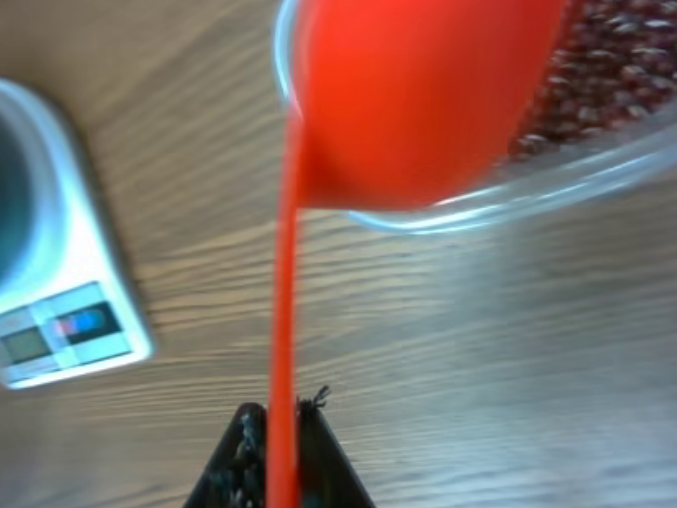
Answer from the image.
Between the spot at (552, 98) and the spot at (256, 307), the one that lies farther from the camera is the spot at (256, 307).
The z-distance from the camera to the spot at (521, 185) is 23.8 cm.
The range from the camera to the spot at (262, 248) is 31.8 cm.
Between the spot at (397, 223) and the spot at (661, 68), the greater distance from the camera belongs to the spot at (397, 223).
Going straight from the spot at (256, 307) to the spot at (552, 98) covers 19.9 cm.
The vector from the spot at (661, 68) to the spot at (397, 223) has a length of 13.2 cm.
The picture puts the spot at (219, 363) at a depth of 34.8 cm.
